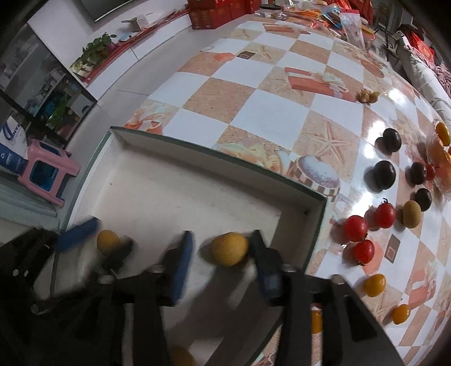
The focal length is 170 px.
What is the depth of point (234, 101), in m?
0.172
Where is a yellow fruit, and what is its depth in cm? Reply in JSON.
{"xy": [229, 248], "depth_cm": 10.8}
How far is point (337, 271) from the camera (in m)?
0.109
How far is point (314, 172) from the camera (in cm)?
13.6
